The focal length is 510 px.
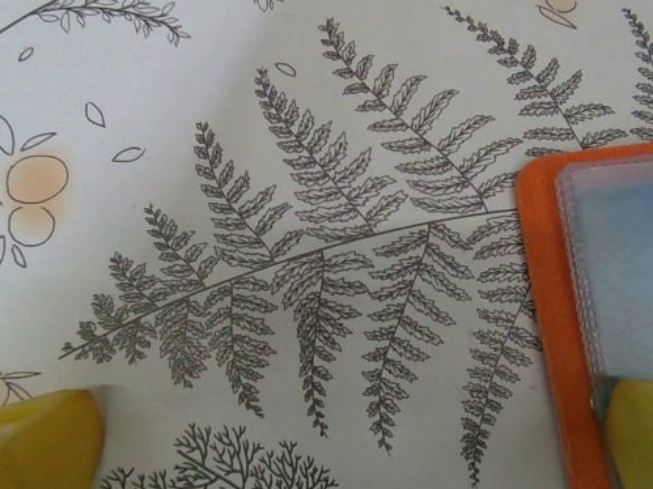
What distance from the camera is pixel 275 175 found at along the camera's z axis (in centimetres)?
10.9

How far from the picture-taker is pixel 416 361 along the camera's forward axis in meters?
0.102

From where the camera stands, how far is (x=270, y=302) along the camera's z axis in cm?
10.4

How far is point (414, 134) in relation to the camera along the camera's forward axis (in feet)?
0.364

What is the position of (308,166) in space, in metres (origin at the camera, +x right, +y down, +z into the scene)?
(-0.004, -0.017, 0.109)

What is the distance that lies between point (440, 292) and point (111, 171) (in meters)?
0.074

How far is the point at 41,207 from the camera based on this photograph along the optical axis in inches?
4.24

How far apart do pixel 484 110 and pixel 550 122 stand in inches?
0.59

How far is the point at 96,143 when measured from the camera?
110mm

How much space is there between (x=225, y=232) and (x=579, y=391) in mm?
77

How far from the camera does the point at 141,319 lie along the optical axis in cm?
10.4

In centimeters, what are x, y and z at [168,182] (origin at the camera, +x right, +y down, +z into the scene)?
(-3.4, -1.3, 10.9)

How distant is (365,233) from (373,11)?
0.175ft

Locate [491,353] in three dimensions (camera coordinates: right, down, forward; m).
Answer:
(0.033, 0.022, 0.103)

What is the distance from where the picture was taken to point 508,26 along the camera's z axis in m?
0.116

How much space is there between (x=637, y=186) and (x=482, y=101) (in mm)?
37

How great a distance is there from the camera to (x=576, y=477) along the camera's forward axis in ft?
0.314
